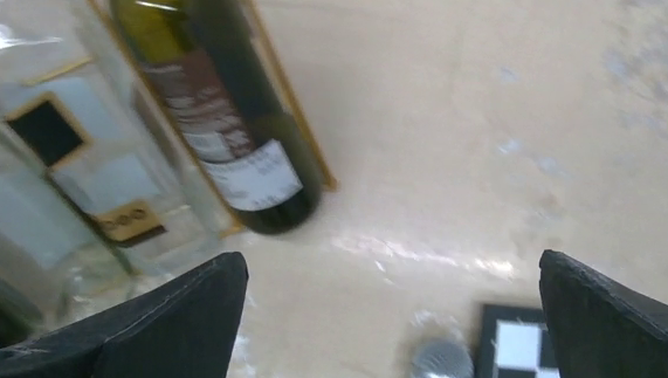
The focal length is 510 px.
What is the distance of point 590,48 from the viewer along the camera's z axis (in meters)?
0.47

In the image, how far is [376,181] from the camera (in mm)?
456

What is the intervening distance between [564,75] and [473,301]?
0.760 feet

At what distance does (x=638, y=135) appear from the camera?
1.487ft

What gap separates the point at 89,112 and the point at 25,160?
6.6 cm

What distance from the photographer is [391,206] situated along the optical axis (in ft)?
1.48

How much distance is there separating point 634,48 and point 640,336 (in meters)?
0.48

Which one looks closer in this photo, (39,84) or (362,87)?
(39,84)

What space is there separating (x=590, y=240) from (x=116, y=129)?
0.39 m

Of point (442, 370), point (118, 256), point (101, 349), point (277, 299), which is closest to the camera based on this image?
point (101, 349)

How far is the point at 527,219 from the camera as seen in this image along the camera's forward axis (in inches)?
17.54

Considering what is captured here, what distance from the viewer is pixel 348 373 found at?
0.43 m

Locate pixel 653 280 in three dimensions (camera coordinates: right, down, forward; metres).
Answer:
(0.294, 0.084, 0.431)

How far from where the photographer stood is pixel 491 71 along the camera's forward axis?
468 mm

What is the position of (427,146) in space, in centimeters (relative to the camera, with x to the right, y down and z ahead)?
(8.7, -3.8, 45.9)

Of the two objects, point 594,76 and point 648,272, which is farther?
point 594,76

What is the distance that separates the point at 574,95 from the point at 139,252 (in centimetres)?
40.2

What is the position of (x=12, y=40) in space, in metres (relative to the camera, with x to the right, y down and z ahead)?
(-0.170, -0.079, 0.294)

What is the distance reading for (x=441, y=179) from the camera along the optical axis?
454 millimetres

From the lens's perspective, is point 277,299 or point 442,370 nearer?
point 442,370

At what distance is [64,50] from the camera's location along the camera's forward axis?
30.2cm

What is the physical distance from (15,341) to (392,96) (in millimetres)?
362

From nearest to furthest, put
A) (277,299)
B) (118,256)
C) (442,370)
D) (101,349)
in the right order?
1. (101,349)
2. (442,370)
3. (118,256)
4. (277,299)
